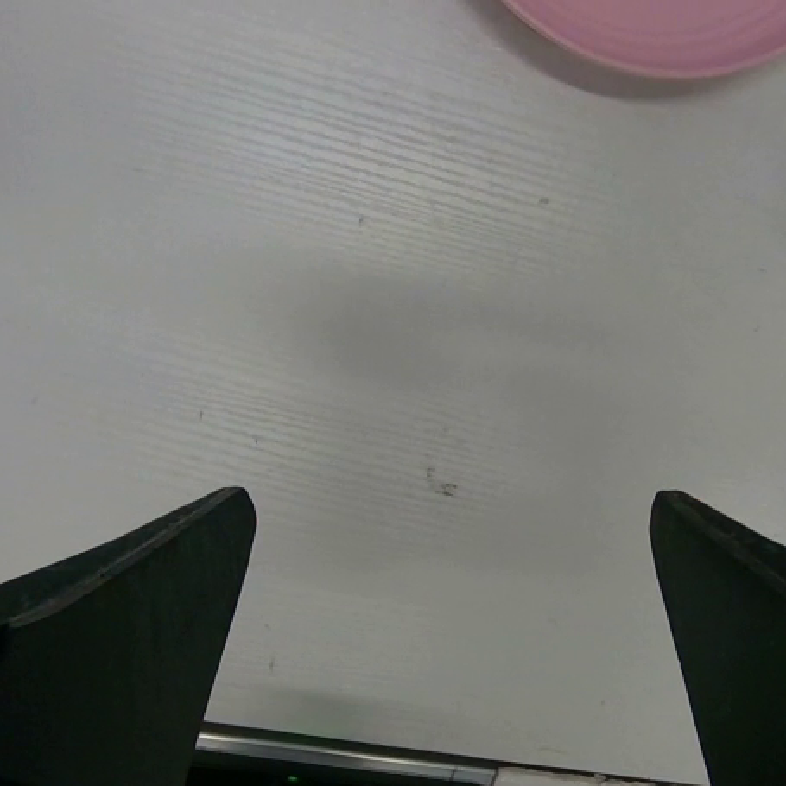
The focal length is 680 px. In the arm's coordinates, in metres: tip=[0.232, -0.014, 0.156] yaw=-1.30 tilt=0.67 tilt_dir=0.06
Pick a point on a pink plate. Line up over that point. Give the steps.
Pink plate: pixel (659, 38)
Going straight down, the gripper lands at: (407, 389)
Offset right in the image ~ 0.098 m
Offset up in the image ~ 0.138 m
Image right, in the arm's axes = (cos(yaw), sin(yaw)) = (cos(-1.30), sin(-1.30)) = (0.267, -0.964)
Image up, in the arm's axes = (-sin(yaw), cos(yaw)) = (0.964, 0.267)
Move = offset right * image right + offset up * image up = 0.098 * (0.267, -0.964) + 0.138 * (0.964, 0.267) = (0.159, -0.058) m
New position = tip + move = (0.232, -0.014) + (0.159, -0.058) = (0.391, -0.072) m
Length of the move = sqrt(0.159**2 + (-0.058)**2) = 0.169 m
Lined up before moving (within 0.02 m)? 0.169 >= 0.02, so no
